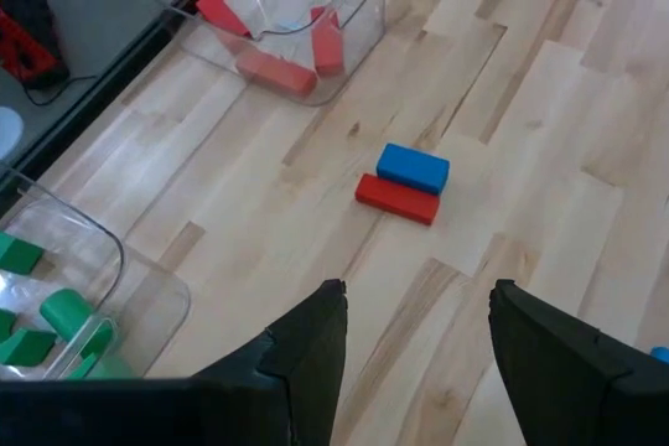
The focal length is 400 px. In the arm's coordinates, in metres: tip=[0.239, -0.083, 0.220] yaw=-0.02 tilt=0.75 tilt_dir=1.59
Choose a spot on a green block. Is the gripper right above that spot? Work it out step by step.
Green block: pixel (14, 255)
Going straight down, the gripper lands at: (407, 363)
Error right in the image ≈ -0.359 m
Error up in the image ≈ 0.094 m
Image right, in the arm's axes = (cos(yaw), sin(yaw)) = (cos(-0.02), sin(-0.02)) = (1.000, -0.020)
Image up, in the arm's axes = (-sin(yaw), cos(yaw)) = (0.020, 1.000)
Move = error right × image right + error up × image up = -0.359 × (1.000, -0.020) + 0.094 × (0.020, 1.000) = (-0.357, 0.101) m
Goal = tip + move = (0.239, -0.083) + (-0.357, 0.101) = (-0.118, 0.018) m
Distance to move = √((-0.357)² + 0.101²) = 0.371 m
Lined up (within 0.02 m)? 0.371 ≥ 0.02, so no
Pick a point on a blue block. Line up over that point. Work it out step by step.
Blue block: pixel (408, 166)
Going straight down, the gripper lands at: (407, 363)
Error right in the image ≈ 0.004 m
Error up in the image ≈ 0.165 m
Image right, in the arm's axes = (cos(yaw), sin(yaw)) = (cos(-0.02), sin(-0.02)) = (1.000, -0.020)
Image up, in the arm's axes = (-sin(yaw), cos(yaw)) = (0.020, 1.000)
Move = error right × image right + error up × image up = 0.004 × (1.000, -0.020) + 0.165 × (0.020, 1.000) = (0.007, 0.165) m
Goal = tip + move = (0.239, -0.083) + (0.007, 0.165) = (0.246, 0.082) m
Distance to move = √(0.007² + 0.165²) = 0.165 m
Lined up before the move (within 0.02 m)? 0.165 ≥ 0.02, so no
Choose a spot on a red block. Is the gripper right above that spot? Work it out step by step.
Red block: pixel (383, 193)
Going straight down, the gripper lands at: (407, 363)
Error right in the image ≈ -0.019 m
Error up in the image ≈ 0.146 m
Image right, in the arm's axes = (cos(yaw), sin(yaw)) = (cos(-0.02), sin(-0.02)) = (1.000, -0.020)
Image up, in the arm's axes = (-sin(yaw), cos(yaw)) = (0.020, 1.000)
Move = error right × image right + error up × image up = -0.019 × (1.000, -0.020) + 0.146 × (0.020, 1.000) = (-0.016, 0.146) m
Goal = tip + move = (0.239, -0.083) + (-0.016, 0.146) = (0.223, 0.063) m
Distance to move = √((-0.016)² + 0.146²) = 0.147 m
Lined up (within 0.02 m)? 0.147 ≥ 0.02, so no
